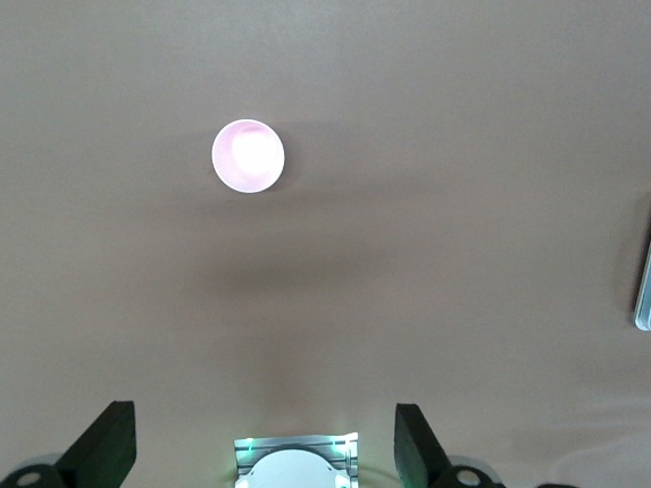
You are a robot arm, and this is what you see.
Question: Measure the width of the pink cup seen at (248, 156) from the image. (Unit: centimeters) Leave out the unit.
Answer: 8.1

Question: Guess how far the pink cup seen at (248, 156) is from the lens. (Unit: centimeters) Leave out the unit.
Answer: 51.9

